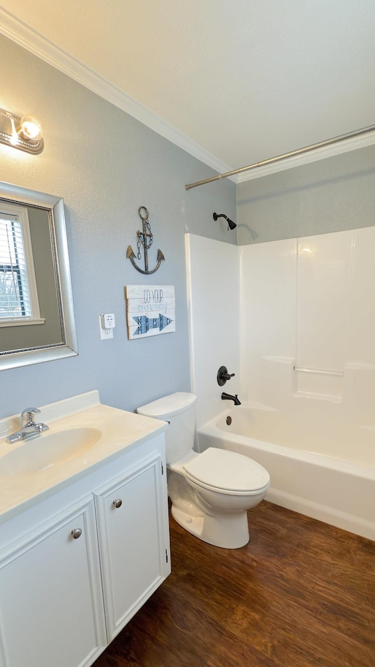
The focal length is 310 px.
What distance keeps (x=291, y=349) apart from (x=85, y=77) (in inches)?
83.8

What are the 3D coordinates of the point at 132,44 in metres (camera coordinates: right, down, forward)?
(-0.22, -1.16, 1.32)

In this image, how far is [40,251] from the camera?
4.29ft

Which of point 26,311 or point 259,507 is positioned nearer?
point 26,311

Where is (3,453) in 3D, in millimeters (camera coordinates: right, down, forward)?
(-638, 420, 1064)

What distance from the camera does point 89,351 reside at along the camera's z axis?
150cm

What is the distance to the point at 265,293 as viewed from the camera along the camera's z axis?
2632 mm

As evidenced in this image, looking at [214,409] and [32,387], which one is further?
[214,409]

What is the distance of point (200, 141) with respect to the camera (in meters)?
2.06

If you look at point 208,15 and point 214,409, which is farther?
point 214,409

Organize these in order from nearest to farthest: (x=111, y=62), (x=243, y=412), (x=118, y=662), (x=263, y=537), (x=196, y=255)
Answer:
(x=118, y=662), (x=111, y=62), (x=263, y=537), (x=196, y=255), (x=243, y=412)

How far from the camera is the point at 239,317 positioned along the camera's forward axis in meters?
2.76

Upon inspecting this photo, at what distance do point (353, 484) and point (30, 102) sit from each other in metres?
2.39

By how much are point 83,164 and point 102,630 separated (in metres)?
1.87

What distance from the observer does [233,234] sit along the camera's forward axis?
8.86 ft

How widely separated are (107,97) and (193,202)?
0.79 metres

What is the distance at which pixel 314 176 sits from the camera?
2.31 meters

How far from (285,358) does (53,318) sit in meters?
1.87

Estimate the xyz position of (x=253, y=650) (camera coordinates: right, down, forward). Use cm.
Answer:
(26, 125, 115)

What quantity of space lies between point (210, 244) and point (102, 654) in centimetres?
232

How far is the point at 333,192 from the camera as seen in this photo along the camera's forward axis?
2.25 m

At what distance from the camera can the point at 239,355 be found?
280cm

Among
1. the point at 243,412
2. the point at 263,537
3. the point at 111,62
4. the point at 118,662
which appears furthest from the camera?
the point at 243,412
